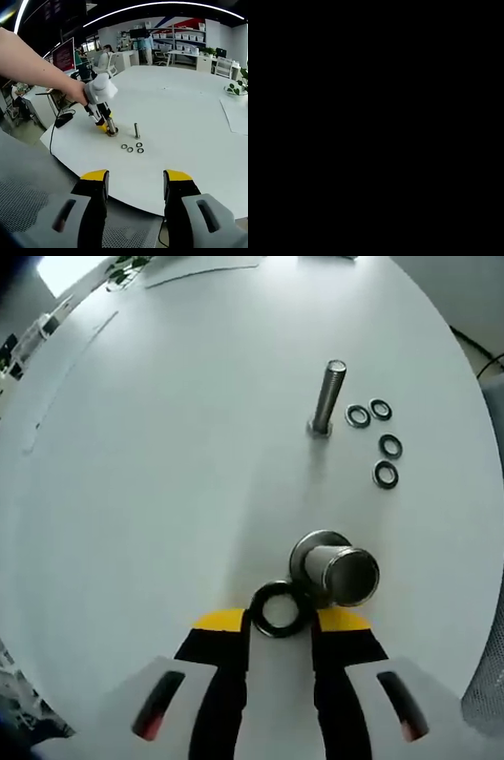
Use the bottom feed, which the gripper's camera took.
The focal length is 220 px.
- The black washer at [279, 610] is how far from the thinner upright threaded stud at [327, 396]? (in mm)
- Looks like 126 millimetres.
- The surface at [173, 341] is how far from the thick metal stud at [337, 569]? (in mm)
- Looks like 259 millimetres.
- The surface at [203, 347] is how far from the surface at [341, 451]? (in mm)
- Looks like 165 millimetres.
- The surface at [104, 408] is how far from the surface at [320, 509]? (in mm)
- Looks like 227 millimetres.
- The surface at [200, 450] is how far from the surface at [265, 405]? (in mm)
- Looks like 58 millimetres.
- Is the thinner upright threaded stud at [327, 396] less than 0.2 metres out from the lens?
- Yep.
